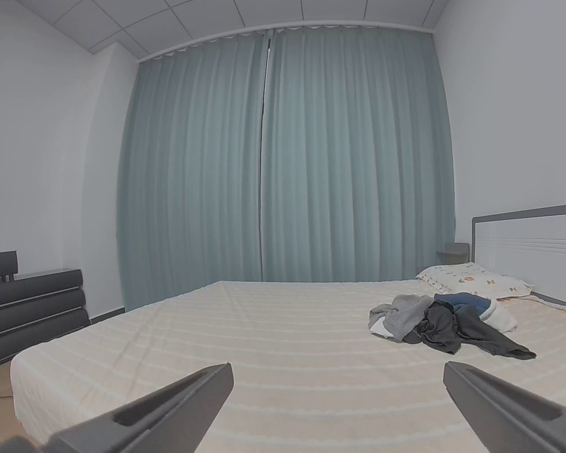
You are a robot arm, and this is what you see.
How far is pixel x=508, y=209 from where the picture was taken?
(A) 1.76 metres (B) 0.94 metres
B
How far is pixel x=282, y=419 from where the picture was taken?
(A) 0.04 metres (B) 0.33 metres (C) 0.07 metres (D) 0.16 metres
B
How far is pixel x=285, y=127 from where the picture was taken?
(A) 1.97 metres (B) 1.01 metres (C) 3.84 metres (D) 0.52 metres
A
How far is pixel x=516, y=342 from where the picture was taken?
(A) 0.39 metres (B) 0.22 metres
A
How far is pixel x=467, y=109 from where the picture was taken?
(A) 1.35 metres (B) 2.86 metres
A
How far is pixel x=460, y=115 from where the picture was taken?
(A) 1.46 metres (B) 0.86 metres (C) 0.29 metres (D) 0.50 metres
A
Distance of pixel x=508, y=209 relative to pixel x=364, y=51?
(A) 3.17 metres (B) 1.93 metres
B
